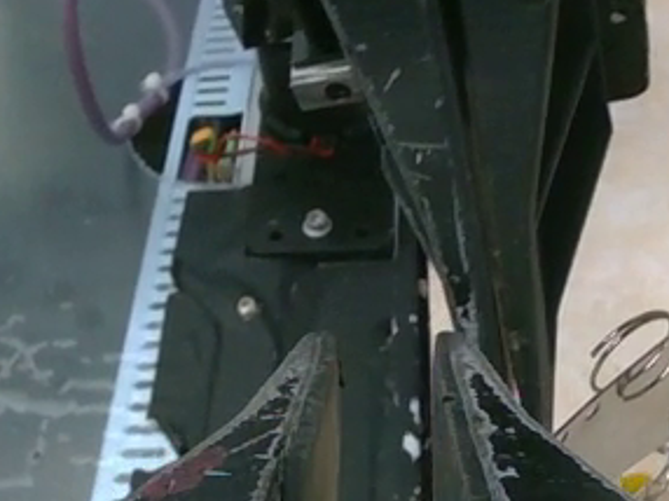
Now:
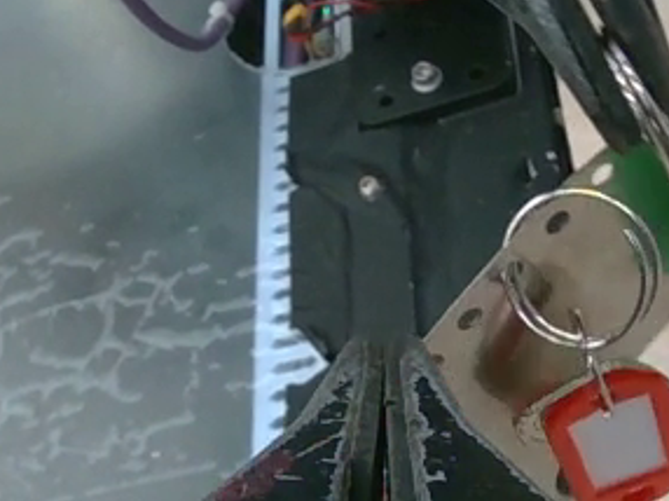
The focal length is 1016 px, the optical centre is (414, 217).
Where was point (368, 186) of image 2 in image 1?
[246, 305]
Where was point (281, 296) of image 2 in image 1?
[143, 386]
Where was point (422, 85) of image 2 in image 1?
[312, 230]
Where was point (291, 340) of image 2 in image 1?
[145, 429]
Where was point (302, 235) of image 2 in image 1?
[174, 335]
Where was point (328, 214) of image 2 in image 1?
[202, 322]
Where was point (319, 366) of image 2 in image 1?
[169, 458]
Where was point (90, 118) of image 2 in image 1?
out of view
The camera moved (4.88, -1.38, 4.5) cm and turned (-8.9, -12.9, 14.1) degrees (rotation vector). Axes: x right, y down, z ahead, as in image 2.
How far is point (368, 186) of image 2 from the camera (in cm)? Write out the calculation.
Match in image 1: (246, 305)
Lens distortion: small
With the camera's turn undone = (246, 305) rotated by (8.9, 12.9, -14.1) degrees = (481, 158)
Disparity in x = 481 - 368 = 113 px
Pixels from centre = 481 - 414 = 67 px
Depth = (focal length * move right - pixels from centre * move ahead) / disparity = (1016 * 4.88 - 67 * 4.5) / 113 = (4958.08 - 301.5) / 113 = 4656.58 / 113 = 41.2 cm
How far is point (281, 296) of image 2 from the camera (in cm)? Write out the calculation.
Match in image 1: (143, 386)
Lens distortion: small
With the camera's turn undone = (143, 386) rotated by (8.9, 12.9, -14.1) degrees = (406, 255)
Disparity in x = 406 - 281 = 125 px
Pixels from centre = 406 - 414 = -8 px
Depth = (focal length * move right - pixels from centre * move ahead) / disparity = (1016 * 4.88 - (-8) * 4.5) / 125 = (4958.08 - (-36)) / 125 = 4994.08 / 125 = 40.0 cm
